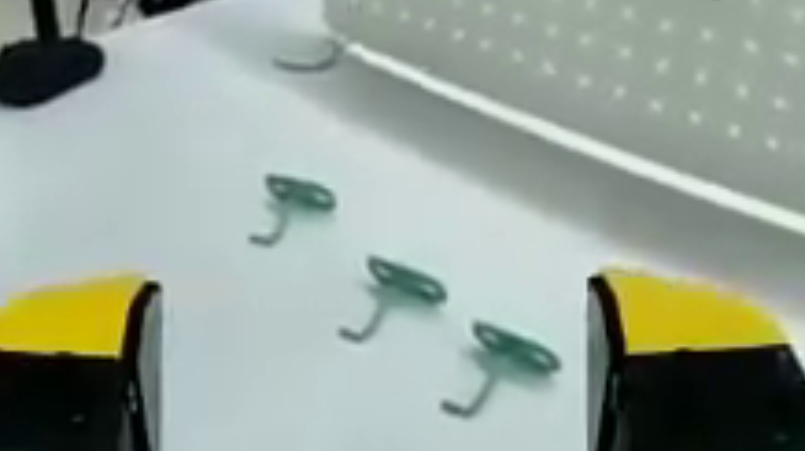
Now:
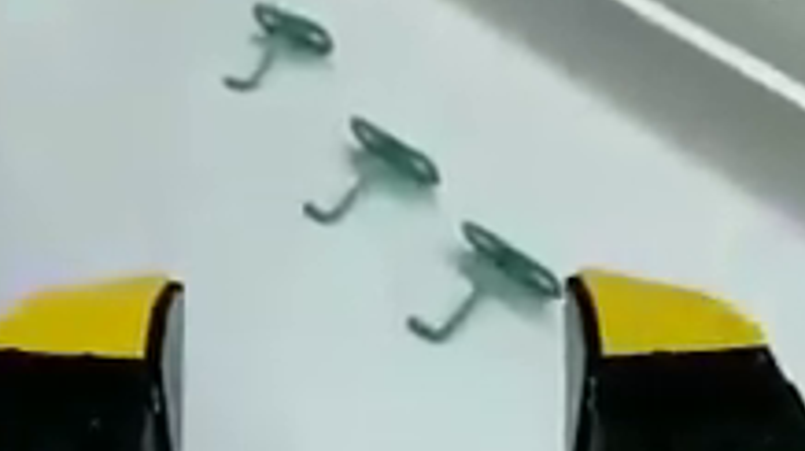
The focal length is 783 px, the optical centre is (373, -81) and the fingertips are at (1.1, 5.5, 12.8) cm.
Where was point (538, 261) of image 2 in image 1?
[538, 343]
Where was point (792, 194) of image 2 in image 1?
[747, 278]
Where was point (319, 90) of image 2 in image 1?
[331, 239]
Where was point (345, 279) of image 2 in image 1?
[376, 385]
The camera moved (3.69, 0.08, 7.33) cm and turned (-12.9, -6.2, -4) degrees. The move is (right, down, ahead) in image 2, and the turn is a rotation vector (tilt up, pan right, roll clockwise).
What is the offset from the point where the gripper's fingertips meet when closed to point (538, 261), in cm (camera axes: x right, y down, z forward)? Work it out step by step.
In image 1: (538, 343)
Lens distortion: too large to triangulate
Estimated depth ~ 26.2 cm
Right of the camera ~ 6.0 cm
Down from the camera ~ 12.4 cm
Offset = (right, down, depth) - fingertips = (6.0, 12.4, 26.2) - (1.1, 5.5, 12.8) = (4.9, 6.9, 13.4) cm
Between the fingers? no
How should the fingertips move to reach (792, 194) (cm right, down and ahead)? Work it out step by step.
In image 1: (747, 278)
Lens distortion: too large to triangulate
Estimated depth ~ 28.2 cm
Right of the camera ~ 17.7 cm
Down from the camera ~ 11.6 cm
Offset = (right, down, depth) - fingertips = (17.7, 11.6, 28.2) - (1.1, 5.5, 12.8) = (16.6, 6.1, 15.4) cm
Between the fingers? no
